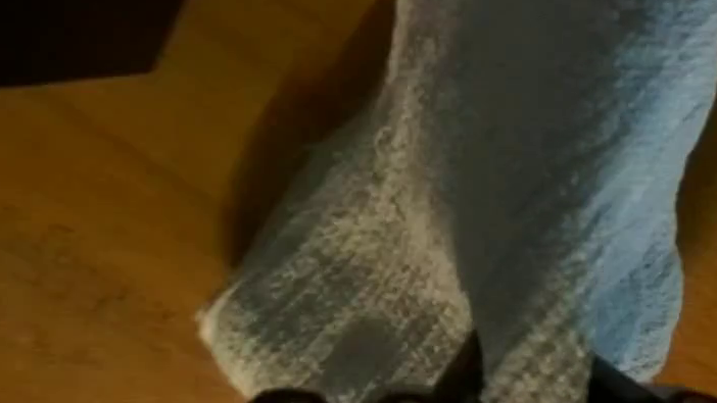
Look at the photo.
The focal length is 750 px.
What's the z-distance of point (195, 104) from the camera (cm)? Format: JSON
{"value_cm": 25}
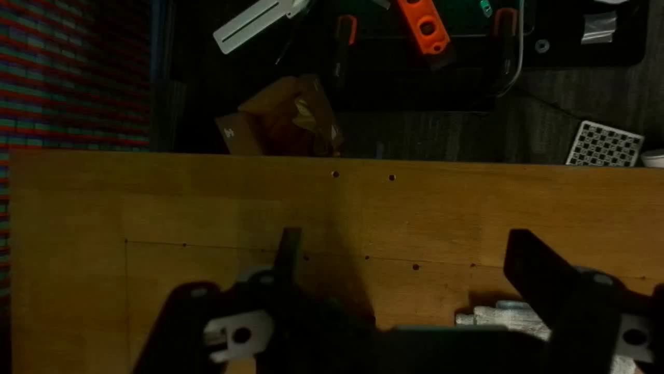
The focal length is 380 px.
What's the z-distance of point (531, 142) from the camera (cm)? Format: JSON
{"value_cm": 126}
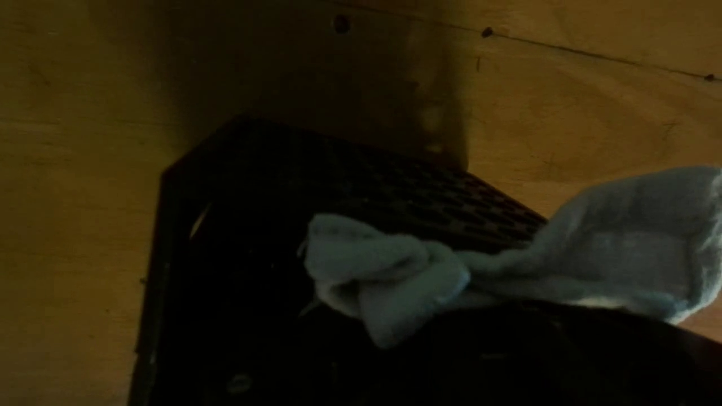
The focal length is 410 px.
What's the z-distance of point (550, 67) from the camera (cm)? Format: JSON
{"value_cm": 23}
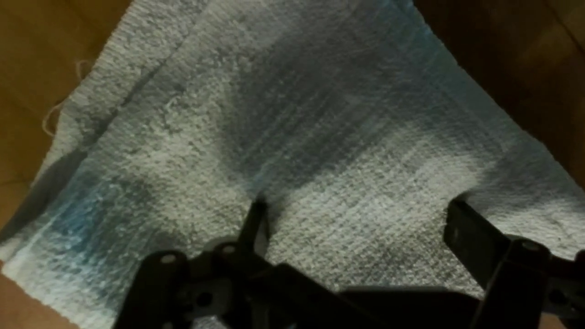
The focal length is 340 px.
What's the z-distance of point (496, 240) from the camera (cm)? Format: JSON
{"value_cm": 12}
